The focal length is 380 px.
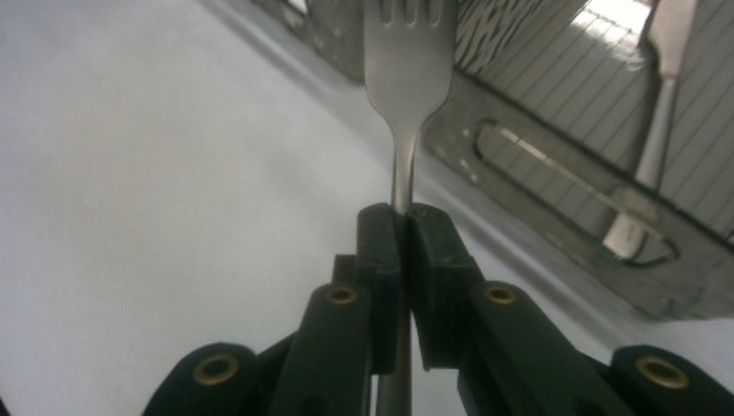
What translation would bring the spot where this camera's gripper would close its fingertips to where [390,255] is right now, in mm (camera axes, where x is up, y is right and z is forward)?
(-4, -4, -33)

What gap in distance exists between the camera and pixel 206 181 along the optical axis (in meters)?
0.216

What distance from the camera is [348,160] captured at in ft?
0.702

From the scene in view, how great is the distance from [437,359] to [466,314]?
0.044ft

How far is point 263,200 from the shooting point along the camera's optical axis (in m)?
0.209

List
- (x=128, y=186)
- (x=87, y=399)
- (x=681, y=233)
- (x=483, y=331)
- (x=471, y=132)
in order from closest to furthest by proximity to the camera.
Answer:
(x=483, y=331) < (x=681, y=233) < (x=471, y=132) < (x=87, y=399) < (x=128, y=186)

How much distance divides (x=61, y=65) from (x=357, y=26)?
214 mm

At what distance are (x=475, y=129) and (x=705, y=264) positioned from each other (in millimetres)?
90

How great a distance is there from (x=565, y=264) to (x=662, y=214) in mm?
72

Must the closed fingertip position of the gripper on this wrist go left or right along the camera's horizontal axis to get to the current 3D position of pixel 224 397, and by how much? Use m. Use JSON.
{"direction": "left", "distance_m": 0.028}

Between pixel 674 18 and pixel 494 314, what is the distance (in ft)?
0.867

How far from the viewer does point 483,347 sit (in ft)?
0.203

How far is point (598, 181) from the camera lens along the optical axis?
0.130 meters

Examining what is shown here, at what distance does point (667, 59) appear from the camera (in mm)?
215

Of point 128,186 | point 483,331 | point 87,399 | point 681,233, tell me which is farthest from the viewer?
point 128,186

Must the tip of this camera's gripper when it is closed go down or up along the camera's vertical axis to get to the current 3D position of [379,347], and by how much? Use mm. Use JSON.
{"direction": "down", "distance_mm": 21}

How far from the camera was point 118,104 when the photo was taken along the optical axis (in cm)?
23.8

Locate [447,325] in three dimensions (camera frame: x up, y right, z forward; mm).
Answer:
(-23, 16, 76)

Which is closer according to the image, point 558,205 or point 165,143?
point 558,205

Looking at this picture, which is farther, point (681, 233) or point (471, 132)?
point (471, 132)

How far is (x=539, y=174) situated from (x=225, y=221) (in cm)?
17.1

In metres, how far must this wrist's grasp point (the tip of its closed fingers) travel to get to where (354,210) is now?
0.093

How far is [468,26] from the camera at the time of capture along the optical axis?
0.166 m

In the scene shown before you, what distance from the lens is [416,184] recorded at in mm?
206

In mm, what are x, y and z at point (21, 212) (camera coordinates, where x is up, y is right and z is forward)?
(-2, -201, 218)

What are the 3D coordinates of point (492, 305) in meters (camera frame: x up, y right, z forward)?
(-0.017, 0.022, 0.066)

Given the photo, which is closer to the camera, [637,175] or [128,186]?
[637,175]
